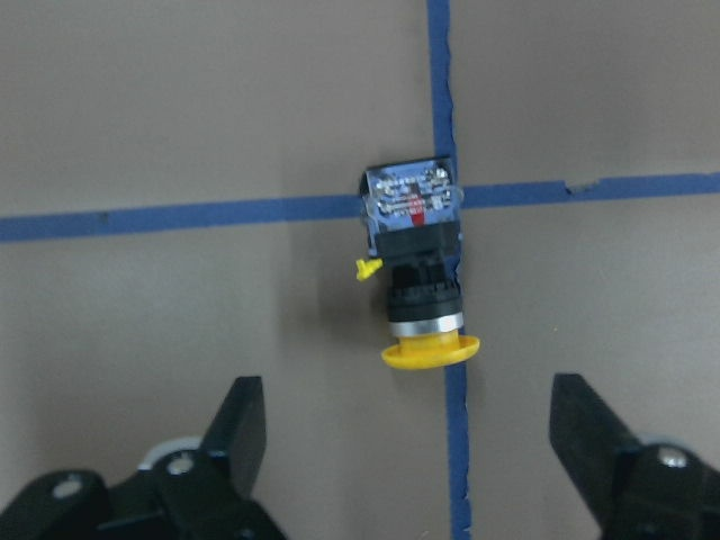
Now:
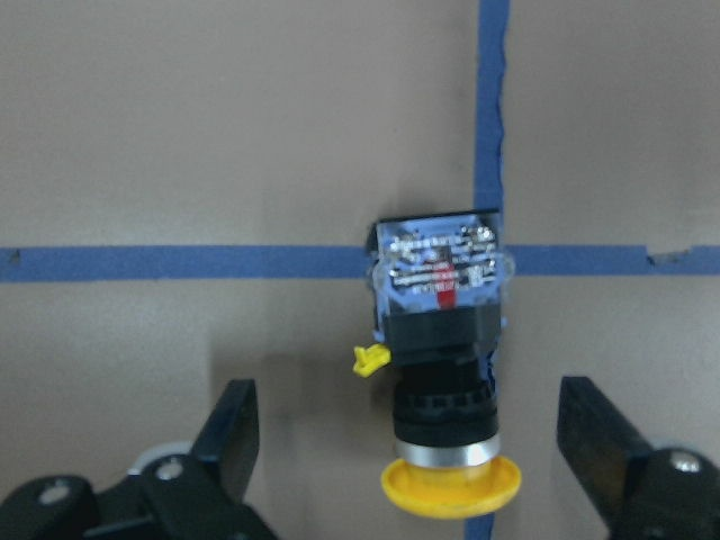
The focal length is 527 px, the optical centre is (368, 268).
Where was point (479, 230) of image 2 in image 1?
[438, 171]
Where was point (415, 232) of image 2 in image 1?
[393, 174]
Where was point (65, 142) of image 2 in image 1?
[135, 131]
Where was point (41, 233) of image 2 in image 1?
[121, 198]
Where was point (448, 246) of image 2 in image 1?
[416, 183]
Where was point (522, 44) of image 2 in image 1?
[461, 38]
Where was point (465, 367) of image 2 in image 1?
[435, 267]
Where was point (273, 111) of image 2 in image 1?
[284, 99]
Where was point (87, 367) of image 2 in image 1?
[161, 294]
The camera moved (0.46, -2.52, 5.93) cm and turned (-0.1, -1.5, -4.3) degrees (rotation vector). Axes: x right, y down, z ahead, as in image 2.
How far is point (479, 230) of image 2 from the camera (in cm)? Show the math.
Match in image 1: (438, 171)
Lens distortion: small
With the camera's turn undone = (438, 171) rotated by (0.1, 1.5, 4.3) degrees = (459, 176)
Parallax in y = 176 − 230 = -54 px
Pixels from centre = 176 − 268 = -92 px
Depth = (focal length × move down − pixels from centre × move ahead) / parallax = (527 × (-2.52) − (-92) × 5.93) / (-54) = (-1328.04 − (-545.56)) / (-54) = -782.48 / (-54) = 14.5 cm
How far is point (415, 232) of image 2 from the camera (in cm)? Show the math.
Match in image 1: (393, 174)
Lens distortion: small
With the camera's turn undone = (393, 174) rotated by (0.1, 1.5, 4.3) degrees = (414, 176)
Parallax in y = 176 − 232 = -56 px
Pixels from centre = 176 − 268 = -92 px
Depth = (focal length × move down − pixels from centre × move ahead) / parallax = (527 × (-2.52) − (-92) × 5.93) / (-56) = (-1328.04 − (-545.56)) / (-56) = -782.48 / (-56) = 14.0 cm
